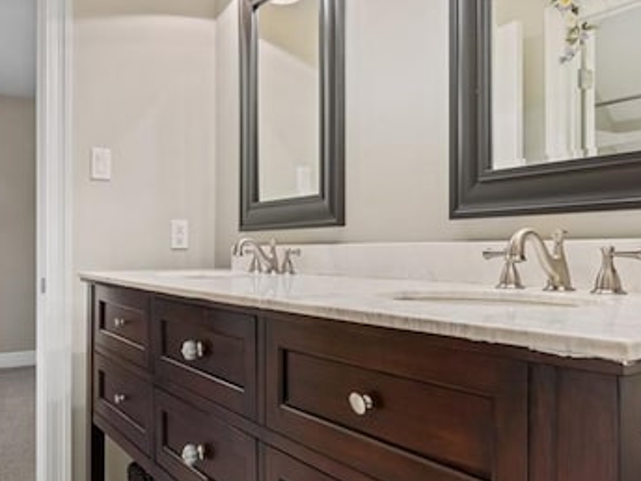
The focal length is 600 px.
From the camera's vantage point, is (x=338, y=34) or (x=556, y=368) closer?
(x=556, y=368)

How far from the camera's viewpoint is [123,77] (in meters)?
2.23

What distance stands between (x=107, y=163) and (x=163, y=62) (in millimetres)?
472

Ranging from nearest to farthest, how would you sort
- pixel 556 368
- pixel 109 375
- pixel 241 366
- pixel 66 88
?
pixel 556 368
pixel 241 366
pixel 109 375
pixel 66 88

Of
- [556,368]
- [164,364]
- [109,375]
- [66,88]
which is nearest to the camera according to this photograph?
[556,368]

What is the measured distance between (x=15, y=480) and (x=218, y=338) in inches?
79.0

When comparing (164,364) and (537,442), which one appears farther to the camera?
(164,364)

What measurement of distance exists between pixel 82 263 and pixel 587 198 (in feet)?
5.53

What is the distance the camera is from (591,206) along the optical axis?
1.16 m

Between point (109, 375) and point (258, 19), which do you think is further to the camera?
point (258, 19)

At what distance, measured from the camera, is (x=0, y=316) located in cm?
490

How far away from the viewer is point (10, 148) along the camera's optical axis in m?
4.87

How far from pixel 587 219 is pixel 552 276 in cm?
16

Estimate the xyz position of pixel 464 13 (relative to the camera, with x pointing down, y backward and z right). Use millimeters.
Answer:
(-526, -1398, 334)

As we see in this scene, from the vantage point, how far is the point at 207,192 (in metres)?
2.44

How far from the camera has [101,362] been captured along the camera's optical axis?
1793mm

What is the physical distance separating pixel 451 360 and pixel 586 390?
0.17 meters

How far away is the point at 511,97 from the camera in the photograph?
1335 millimetres

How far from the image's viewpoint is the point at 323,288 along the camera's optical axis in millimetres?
1294

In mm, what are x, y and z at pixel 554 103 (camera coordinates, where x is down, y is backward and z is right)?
(-286, -1264, 488)

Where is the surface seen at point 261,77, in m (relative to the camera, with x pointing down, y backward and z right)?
(-0.59, -2.17, -0.22)

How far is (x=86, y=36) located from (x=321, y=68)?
3.01ft

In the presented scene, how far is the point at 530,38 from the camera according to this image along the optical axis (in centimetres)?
130
